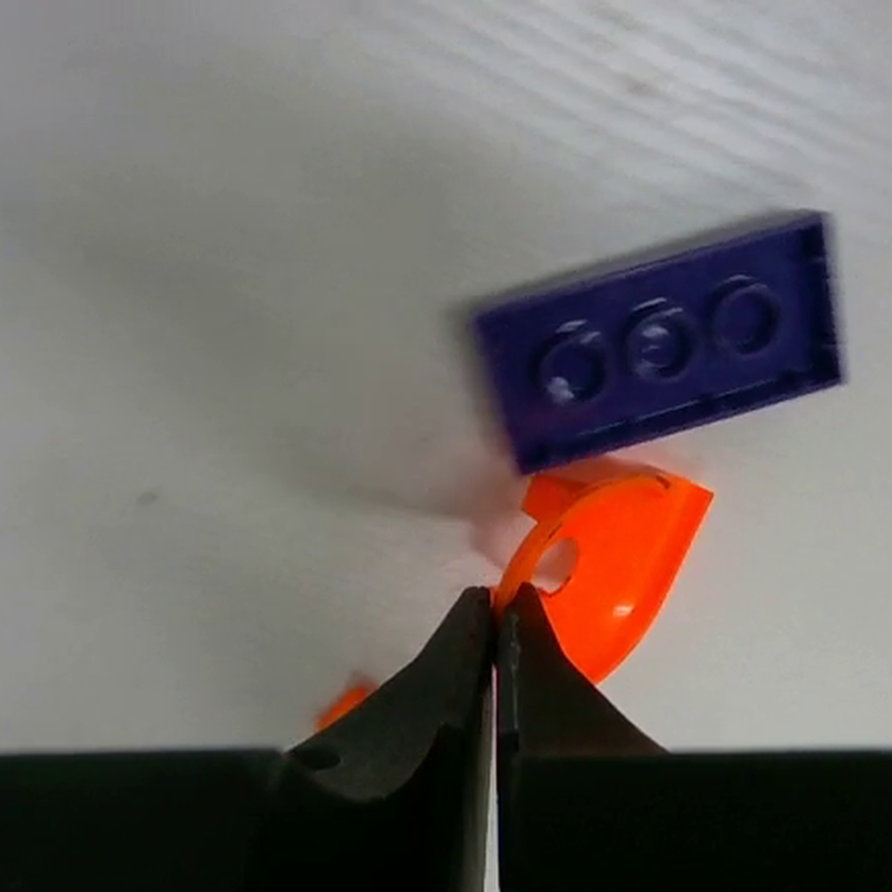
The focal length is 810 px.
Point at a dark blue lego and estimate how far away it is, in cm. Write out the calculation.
Position in the image: (698, 337)
Endpoints: (496, 395), (830, 295)
Span in pixels = √((830 − 496)² + (395 − 295)²) = 349 px
Physical span ≈ 6.2 cm
Distance = focal length × physical span / span in pixels = 810 × 6.2 / 349 = 14.4 cm
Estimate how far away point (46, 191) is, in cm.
13.1
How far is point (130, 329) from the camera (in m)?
0.141
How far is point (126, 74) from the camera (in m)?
0.125
